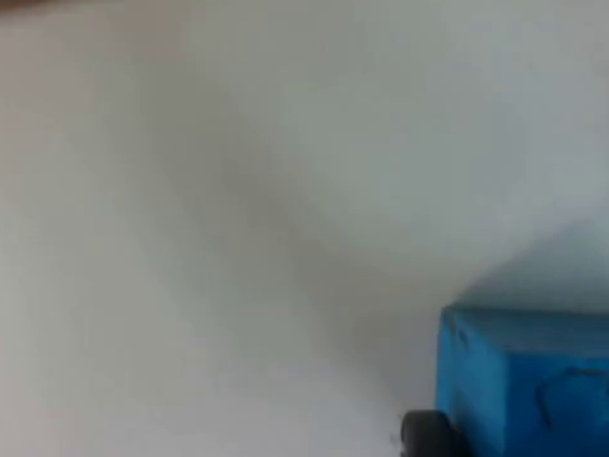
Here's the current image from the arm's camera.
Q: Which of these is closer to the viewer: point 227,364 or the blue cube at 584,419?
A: blue cube at 584,419
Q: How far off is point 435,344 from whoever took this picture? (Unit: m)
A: 0.139
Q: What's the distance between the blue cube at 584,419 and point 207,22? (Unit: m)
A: 0.090
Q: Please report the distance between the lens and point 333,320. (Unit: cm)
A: 14.0
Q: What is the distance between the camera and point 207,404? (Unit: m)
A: 0.141
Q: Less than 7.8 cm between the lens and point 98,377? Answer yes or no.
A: No
